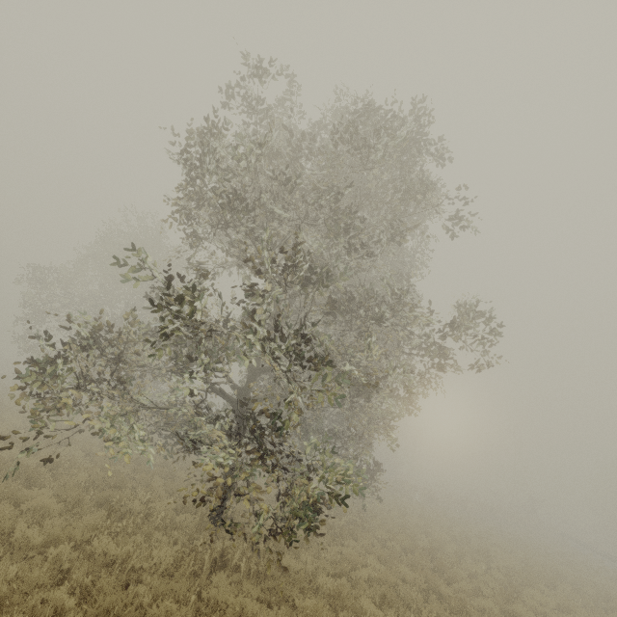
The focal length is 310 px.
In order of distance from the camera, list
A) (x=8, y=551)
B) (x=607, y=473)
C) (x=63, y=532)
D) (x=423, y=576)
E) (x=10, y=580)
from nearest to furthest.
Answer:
(x=10, y=580) < (x=8, y=551) < (x=63, y=532) < (x=423, y=576) < (x=607, y=473)

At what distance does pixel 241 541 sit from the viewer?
8.75 meters

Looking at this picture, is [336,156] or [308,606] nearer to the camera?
[308,606]

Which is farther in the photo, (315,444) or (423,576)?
(423,576)

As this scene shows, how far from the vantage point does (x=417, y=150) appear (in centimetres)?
925

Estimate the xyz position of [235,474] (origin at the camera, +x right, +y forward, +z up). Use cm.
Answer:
(-154, 652, -351)

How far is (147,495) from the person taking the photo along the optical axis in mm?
9672

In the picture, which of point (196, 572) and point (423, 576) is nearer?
point (196, 572)

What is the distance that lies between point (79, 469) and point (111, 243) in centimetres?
1842

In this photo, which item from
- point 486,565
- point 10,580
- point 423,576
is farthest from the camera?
point 486,565

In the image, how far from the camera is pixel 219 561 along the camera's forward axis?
7258mm

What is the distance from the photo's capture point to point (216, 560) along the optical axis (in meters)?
7.19

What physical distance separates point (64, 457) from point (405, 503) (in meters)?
24.2

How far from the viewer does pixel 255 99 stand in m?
8.73

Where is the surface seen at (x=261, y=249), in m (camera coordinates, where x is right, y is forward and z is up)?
(-0.76, 5.02, 0.96)

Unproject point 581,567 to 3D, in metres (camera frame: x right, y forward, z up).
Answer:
(17.29, 19.52, -16.37)

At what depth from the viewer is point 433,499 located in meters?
32.6

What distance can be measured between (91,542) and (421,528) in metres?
17.7

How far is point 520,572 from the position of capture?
44.2ft

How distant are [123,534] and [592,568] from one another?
29.5 meters

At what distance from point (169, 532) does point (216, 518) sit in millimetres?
1542

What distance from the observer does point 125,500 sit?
8852 millimetres

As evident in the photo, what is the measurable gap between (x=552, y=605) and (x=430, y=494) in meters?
24.4
